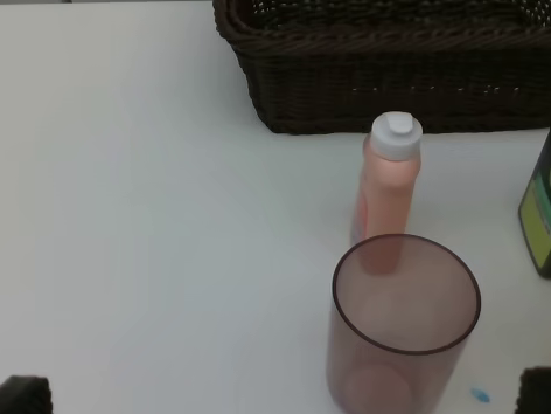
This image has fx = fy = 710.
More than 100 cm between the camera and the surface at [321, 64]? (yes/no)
No
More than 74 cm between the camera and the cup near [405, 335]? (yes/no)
No
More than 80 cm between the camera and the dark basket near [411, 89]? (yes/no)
No
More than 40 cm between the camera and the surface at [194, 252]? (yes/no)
Yes
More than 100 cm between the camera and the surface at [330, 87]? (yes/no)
No
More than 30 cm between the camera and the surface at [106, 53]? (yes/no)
Yes
